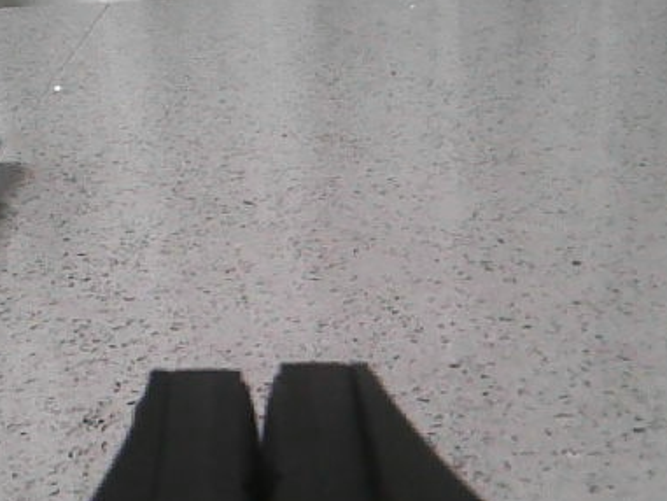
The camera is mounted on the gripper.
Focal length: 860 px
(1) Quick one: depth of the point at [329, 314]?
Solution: about 0.291 meters
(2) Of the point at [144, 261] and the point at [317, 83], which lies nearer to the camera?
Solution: the point at [144, 261]
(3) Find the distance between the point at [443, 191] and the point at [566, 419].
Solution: about 0.140 meters
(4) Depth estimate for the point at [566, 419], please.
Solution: about 0.248 meters
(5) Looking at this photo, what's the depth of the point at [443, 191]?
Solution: about 0.368 meters
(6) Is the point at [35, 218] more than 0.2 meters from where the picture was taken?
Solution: yes
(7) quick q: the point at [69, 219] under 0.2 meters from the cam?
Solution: no
